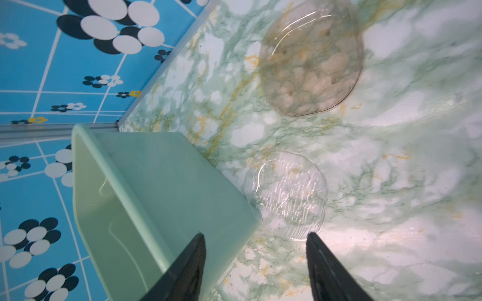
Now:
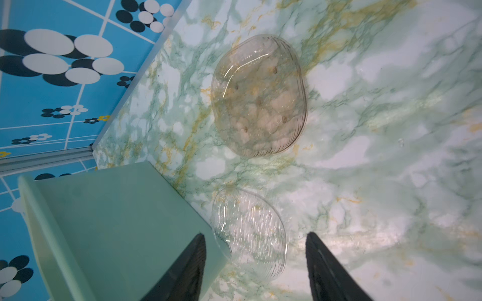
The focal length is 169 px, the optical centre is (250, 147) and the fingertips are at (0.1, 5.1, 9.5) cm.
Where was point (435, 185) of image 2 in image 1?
out of view
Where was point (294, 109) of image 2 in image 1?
[345, 69]
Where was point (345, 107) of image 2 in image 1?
[400, 64]
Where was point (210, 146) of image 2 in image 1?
[249, 112]
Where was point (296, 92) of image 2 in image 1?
[349, 53]
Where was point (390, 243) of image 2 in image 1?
[438, 197]
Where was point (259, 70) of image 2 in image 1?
[310, 33]
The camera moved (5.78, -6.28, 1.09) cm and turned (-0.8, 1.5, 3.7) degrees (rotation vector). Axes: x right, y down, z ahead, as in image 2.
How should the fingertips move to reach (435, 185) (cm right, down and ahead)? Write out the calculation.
In image 1: out of view, so can't triangulate
Depth ~ 16.2 cm
Right of the camera ~ 17.9 cm
Down from the camera ~ 3.5 cm
Offset = (right, down, depth) - fingertips = (17.9, 3.5, 16.2) - (0.1, 5.1, 9.5) = (17.8, -1.6, 6.7) cm
Between the fingers? no
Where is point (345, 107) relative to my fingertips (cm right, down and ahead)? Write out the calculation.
In image 1: (400, 64)
Lens distortion: small
Corrected for the turn = (400, 64) rotated by (0.8, -1.5, -3.7) degrees = (388, 54)
Shift in y = 54 - 107 = -53 px
Pixels from centre = 54 - 147 = -93 px
Depth = (focal length * move down - pixels from centre * move ahead) / shift = (169 * (-6.28) - (-93) * 1.09) / (-53) = (-1061.32 - (-101.37)) / (-53) = -959.95 / (-53) = 18.1 cm
Right of the camera ~ 10.2 cm
Down from the camera ~ -3.9 cm
Offset = (right, down, depth) - fingertips = (10.2, -3.9, 18.1) - (0.1, 5.1, 9.5) = (10.1, -9.0, 8.6) cm
Between the fingers? no
